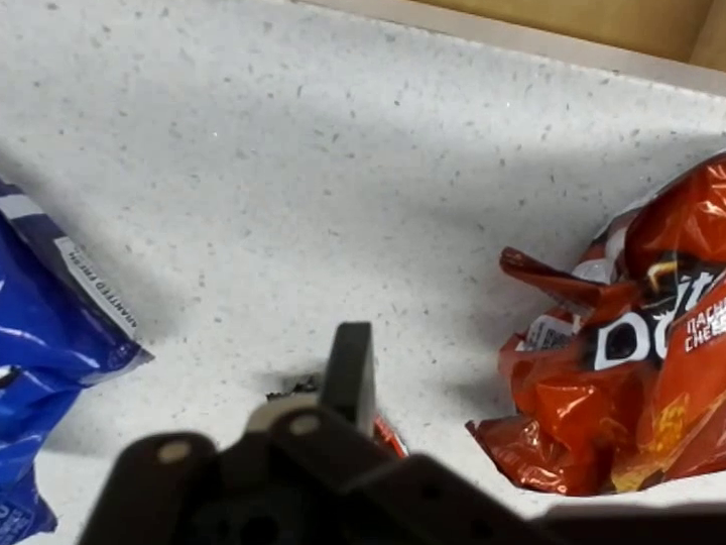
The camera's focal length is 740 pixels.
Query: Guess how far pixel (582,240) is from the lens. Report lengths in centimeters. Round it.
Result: 26
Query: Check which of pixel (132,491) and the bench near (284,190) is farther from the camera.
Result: bench near (284,190)
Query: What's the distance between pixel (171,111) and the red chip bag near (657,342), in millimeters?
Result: 176
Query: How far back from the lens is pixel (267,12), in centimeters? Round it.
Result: 23
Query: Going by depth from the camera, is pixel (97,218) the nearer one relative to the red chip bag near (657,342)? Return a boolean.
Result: False
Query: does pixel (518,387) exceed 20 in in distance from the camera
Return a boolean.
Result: False
